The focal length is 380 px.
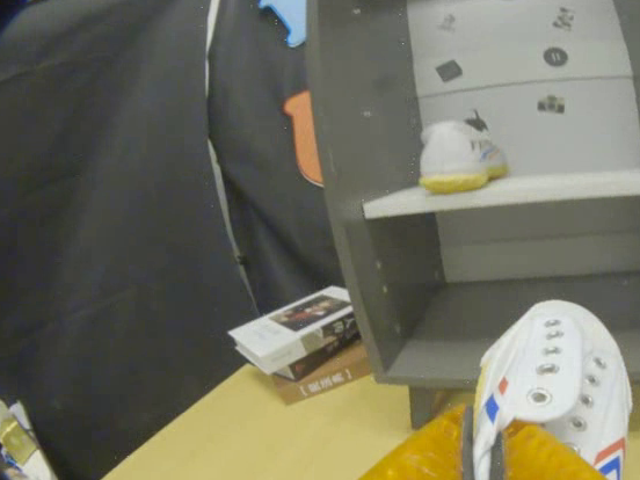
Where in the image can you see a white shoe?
(558, 383)

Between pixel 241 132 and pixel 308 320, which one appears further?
pixel 241 132

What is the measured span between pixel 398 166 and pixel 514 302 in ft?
0.858

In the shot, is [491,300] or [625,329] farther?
[491,300]

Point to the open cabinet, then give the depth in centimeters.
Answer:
[370, 184], 41.8 centimeters

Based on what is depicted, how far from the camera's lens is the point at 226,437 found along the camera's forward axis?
0.524 metres

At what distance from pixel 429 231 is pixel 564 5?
49.4 cm

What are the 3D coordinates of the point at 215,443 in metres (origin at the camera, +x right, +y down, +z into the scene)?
(-0.203, 0.346, 0.513)

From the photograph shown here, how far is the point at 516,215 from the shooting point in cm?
51.9

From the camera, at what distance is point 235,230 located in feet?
3.741

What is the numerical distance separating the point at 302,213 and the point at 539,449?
3.015 ft

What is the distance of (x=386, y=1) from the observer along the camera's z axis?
0.479 m

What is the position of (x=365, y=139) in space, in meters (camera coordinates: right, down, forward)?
(0.045, -0.130, 0.419)

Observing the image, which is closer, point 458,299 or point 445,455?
point 445,455

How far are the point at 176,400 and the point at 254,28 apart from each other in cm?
122.5

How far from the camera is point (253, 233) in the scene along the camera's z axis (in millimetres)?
1105

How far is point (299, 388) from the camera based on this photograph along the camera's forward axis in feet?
1.903

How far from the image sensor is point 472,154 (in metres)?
0.315

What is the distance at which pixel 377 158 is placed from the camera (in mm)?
439
